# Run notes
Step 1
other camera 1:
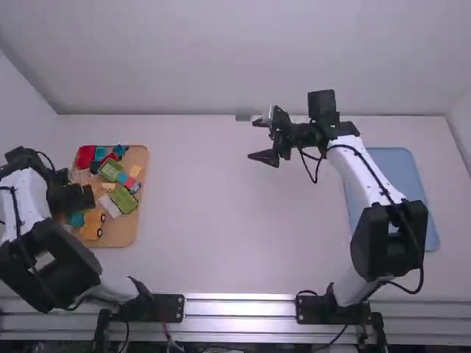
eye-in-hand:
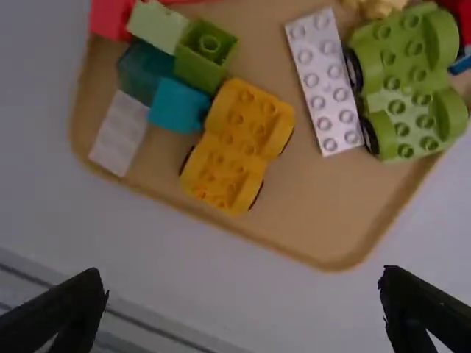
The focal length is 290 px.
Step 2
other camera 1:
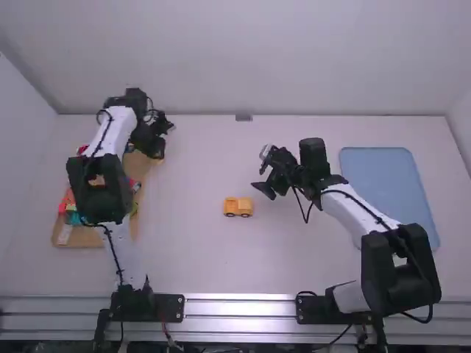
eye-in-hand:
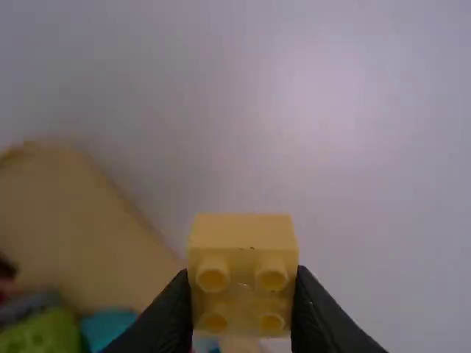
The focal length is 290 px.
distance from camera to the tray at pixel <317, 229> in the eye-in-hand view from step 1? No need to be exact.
about 25 cm
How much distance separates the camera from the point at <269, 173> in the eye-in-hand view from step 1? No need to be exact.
about 23 cm
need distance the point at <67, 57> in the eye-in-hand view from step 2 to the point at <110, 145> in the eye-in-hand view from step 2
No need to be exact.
about 6 cm
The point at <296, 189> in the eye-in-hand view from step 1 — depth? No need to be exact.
about 24 cm
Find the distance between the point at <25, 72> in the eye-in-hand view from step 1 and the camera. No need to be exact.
about 22 cm
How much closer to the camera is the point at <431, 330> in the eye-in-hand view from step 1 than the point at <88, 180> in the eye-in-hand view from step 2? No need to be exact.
11 cm
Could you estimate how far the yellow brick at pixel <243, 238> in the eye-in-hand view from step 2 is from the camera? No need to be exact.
about 8 cm
